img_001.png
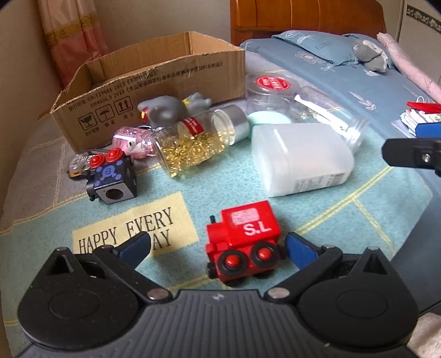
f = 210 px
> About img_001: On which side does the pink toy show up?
Left
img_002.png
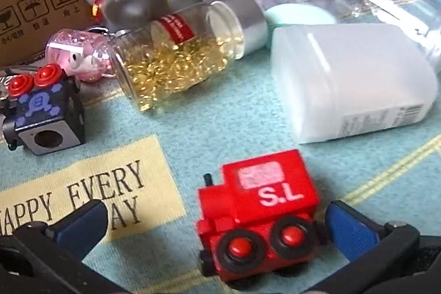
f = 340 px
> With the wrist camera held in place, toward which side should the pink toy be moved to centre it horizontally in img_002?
Right
